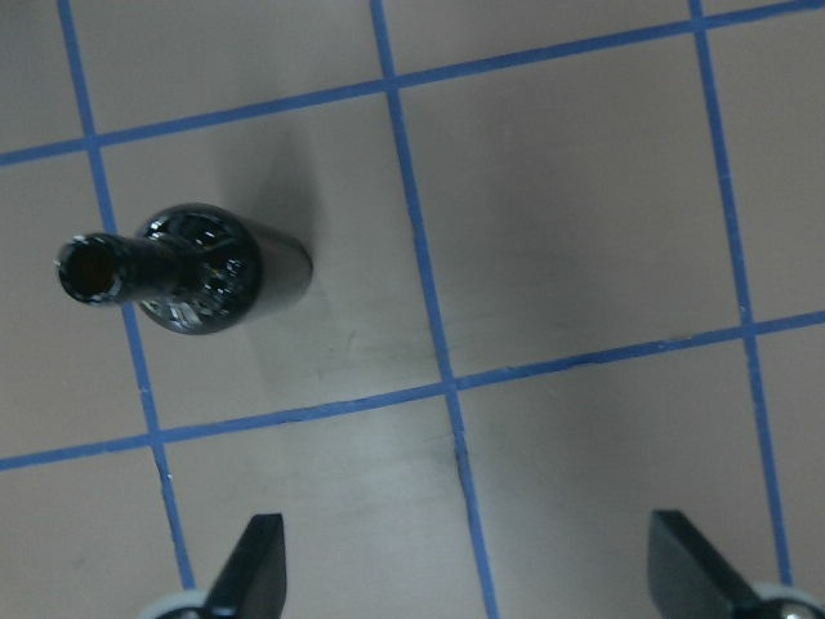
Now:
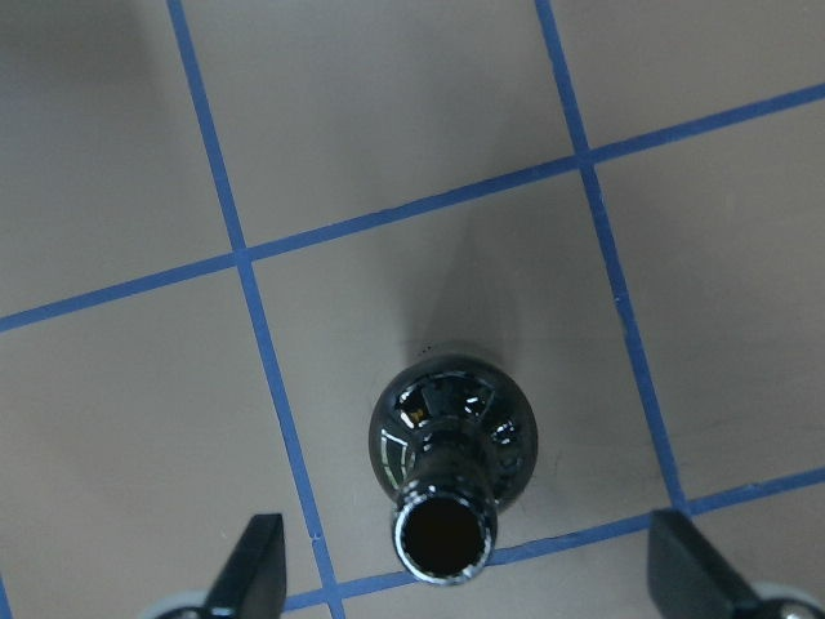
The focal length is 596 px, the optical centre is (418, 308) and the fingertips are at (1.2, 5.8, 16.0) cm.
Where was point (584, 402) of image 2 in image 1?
[376, 290]
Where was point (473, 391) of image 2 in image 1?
[215, 231]
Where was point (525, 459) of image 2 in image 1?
[246, 288]
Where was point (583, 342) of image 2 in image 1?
[378, 238]
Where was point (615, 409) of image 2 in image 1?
[401, 297]
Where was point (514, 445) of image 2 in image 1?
[238, 276]
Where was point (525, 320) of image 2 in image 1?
[331, 215]
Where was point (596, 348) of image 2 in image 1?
[388, 245]
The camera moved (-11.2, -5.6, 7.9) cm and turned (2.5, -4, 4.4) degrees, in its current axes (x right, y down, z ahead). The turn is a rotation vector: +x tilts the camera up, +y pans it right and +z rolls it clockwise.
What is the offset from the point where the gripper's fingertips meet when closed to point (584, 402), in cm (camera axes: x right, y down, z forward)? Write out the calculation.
In image 1: (376, 290)
Lens distortion: small
With the camera's turn undone = (376, 290) rotated by (-2.5, 4, -4.4) degrees = (417, 318)
Shift in x = 417 - 584 = -167 px
Pixels from centre = 417 - 418 = -1 px
Depth = (focal length * move right - pixels from centre * move ahead) / shift = (596 * (-11.2) - (-1) * 7.9) / (-167) = (-6675.2 - (-7.9)) / (-167) = -6667.3 / (-167) = 39.9 cm
Right of the camera = (x - centre x) * depth / focal length = (584 - 418) * 39.9 / 596 = 11.1 cm
Down from the camera = (y - centre y) * depth / focal length = (402 - 308) * 39.9 / 596 = 6.3 cm
Offset = (right, down, depth) - fingertips = (11.1, 6.3, 39.9) - (1.2, 5.8, 16.0) = (9.9, 0.5, 23.9) cm
Between the fingers? no
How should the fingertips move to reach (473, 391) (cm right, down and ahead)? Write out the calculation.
In image 1: (215, 231)
Lens distortion: small
With the camera's turn undone = (215, 231) rotated by (-2.5, 4, -4.4) degrees = (257, 272)
Shift in x = 257 - 473 = -216 px
Pixels from centre = 257 - 418 = -161 px
Depth = (focal length * move right - pixels from centre * move ahead) / shift = (596 * (-11.2) - (-161) * 7.9) / (-216) = (-6675.2 - (-1271.9)) / (-216) = -5403.3 / (-216) = 25.0 cm
Right of the camera = (x - centre x) * depth / focal length = (473 - 418) * 25.0 / 596 = 2.3 cm
Down from the camera = (y - centre y) * depth / focal length = (391 - 308) * 25.0 / 596 = 3.5 cm
Offset = (right, down, depth) - fingertips = (2.3, 3.5, 25.0) - (1.2, 5.8, 16.0) = (1.1, -2.3, 9.0) cm
Between the fingers? no
